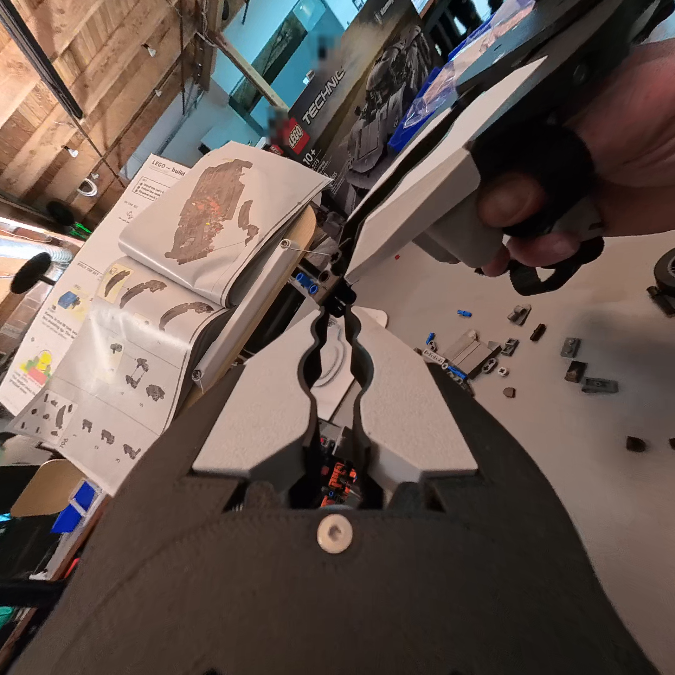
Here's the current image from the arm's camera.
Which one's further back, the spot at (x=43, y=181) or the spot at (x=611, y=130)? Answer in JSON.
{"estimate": "spot at (x=43, y=181)"}
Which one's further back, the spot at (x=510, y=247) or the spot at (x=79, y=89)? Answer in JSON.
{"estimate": "spot at (x=79, y=89)"}
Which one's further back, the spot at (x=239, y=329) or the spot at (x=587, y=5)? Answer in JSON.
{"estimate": "spot at (x=239, y=329)"}
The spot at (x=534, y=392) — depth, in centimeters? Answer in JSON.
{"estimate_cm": 22.7}
